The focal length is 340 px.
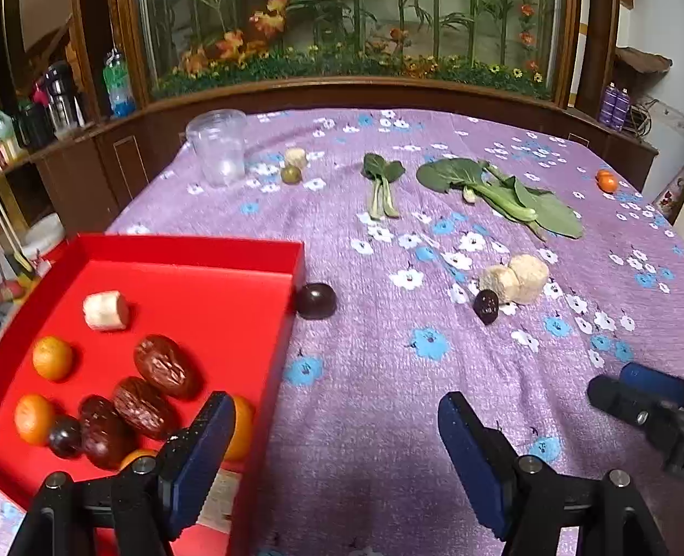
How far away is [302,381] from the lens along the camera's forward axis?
197 millimetres

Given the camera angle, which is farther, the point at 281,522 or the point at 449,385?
the point at 449,385

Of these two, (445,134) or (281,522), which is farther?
(445,134)

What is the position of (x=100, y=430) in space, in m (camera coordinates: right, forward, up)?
(-0.131, 0.131, -0.079)

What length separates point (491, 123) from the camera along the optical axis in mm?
622

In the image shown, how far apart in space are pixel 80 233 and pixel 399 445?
5.784ft

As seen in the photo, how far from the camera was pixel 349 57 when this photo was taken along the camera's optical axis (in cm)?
111.3

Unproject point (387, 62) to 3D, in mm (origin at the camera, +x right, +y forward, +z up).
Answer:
(180, 1115, 854)

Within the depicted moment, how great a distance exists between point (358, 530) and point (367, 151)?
1.486ft

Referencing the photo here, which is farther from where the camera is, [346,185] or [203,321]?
[346,185]

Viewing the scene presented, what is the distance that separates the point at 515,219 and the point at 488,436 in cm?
31.5

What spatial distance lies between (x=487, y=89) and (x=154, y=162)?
4.760ft

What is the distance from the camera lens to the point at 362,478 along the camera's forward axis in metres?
0.152

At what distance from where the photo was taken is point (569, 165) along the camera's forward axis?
0.500 metres

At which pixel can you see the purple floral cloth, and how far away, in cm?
(394,375), 20.1 cm

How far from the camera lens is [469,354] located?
0.691 ft

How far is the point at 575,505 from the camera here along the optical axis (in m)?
0.052

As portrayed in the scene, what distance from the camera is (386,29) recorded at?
1.044 m
